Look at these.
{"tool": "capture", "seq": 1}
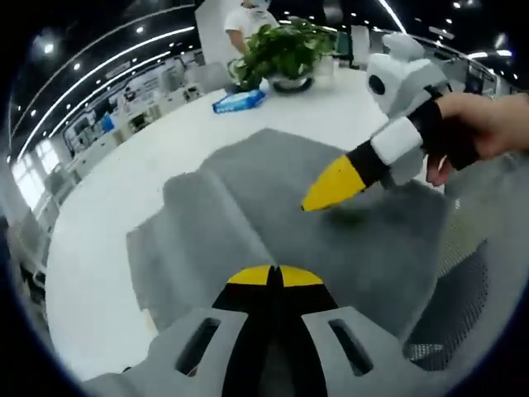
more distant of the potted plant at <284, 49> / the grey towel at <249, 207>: potted plant
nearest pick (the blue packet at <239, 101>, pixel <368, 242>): pixel <368, 242>
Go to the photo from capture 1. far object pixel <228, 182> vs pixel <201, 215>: pixel <228, 182>
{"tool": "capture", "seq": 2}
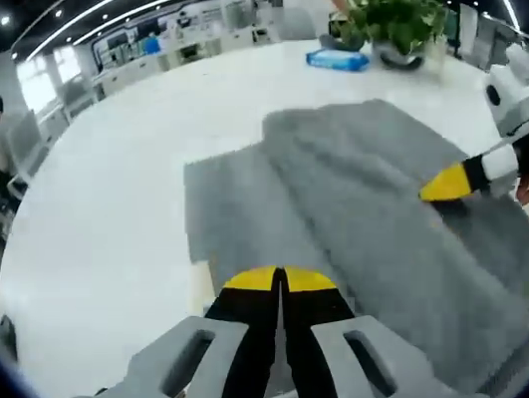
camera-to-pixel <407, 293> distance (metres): 0.106
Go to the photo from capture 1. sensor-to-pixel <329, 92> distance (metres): 0.543
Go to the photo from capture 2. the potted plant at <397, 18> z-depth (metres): 0.320
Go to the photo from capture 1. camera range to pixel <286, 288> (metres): 0.080
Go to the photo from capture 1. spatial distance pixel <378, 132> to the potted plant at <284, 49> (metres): 0.542
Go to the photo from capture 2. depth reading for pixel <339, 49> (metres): 0.505
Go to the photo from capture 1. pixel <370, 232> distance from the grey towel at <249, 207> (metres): 0.145
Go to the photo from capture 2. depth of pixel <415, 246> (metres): 0.125
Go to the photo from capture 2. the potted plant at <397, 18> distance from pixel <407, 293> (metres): 0.636
